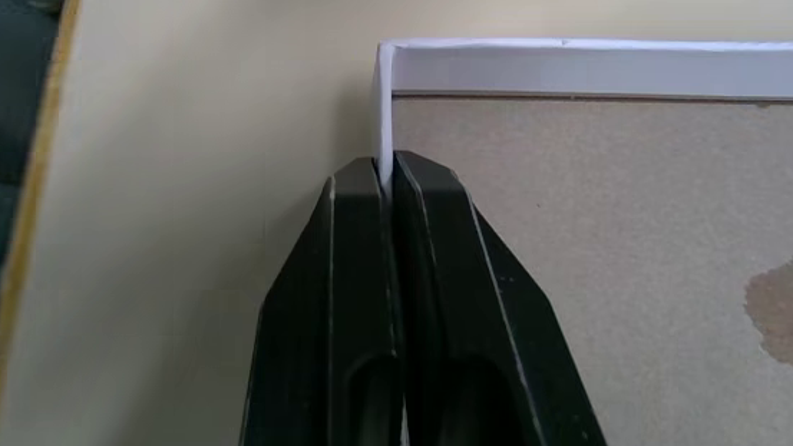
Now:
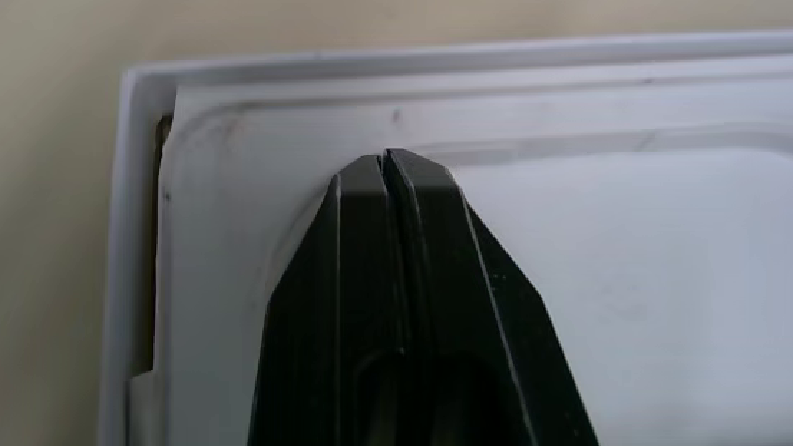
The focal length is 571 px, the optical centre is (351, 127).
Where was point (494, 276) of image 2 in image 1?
on the gripper
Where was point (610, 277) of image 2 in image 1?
out of view
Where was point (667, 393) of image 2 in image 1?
out of view
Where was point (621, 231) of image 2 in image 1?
out of view
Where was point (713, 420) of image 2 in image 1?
out of view
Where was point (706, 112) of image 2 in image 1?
out of view
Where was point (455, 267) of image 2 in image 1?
on the gripper
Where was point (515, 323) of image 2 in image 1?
on the gripper
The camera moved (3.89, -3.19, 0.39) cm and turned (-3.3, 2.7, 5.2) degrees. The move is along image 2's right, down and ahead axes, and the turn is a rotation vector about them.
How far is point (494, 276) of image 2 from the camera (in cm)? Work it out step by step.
Same point in image 1: it moves with the camera, so can't triangulate
Depth ≈ 6.5 cm
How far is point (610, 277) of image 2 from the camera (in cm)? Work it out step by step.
Same point in image 1: out of view, so can't triangulate
Depth ≈ 10.4 cm
